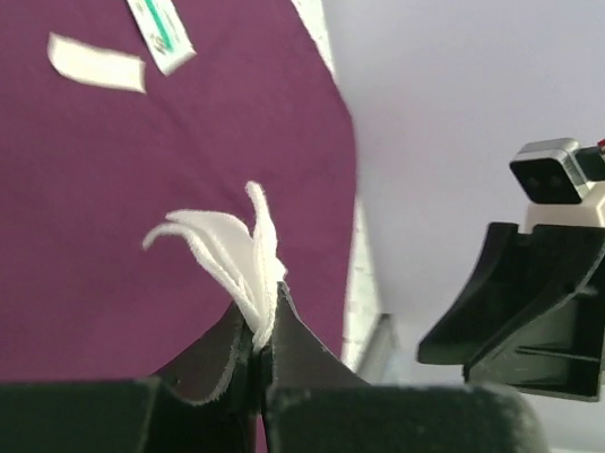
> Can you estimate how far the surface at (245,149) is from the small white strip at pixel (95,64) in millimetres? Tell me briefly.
186 millimetres
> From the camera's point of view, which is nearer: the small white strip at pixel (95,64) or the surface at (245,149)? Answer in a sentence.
The small white strip at pixel (95,64) is in front.
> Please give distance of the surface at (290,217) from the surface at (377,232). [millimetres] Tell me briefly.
About 338 millimetres, straight-line.
